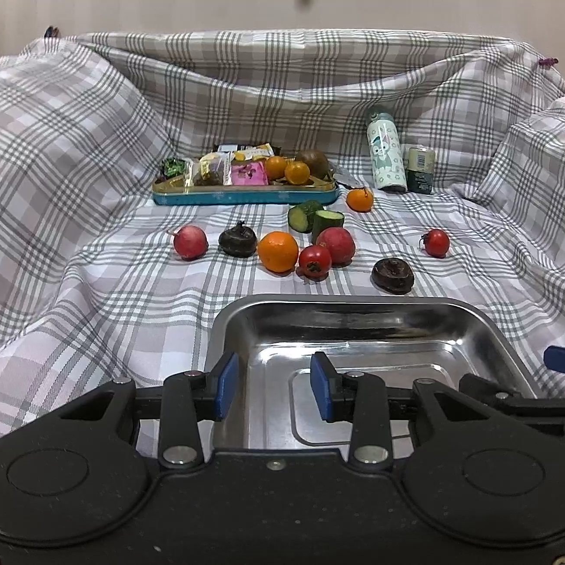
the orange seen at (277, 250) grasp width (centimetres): 3.9
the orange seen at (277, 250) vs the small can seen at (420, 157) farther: small can
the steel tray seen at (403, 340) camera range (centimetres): 27.8
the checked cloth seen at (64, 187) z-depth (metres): 0.362
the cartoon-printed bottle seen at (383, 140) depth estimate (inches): 22.3
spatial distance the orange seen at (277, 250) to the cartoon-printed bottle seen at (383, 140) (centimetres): 40.9
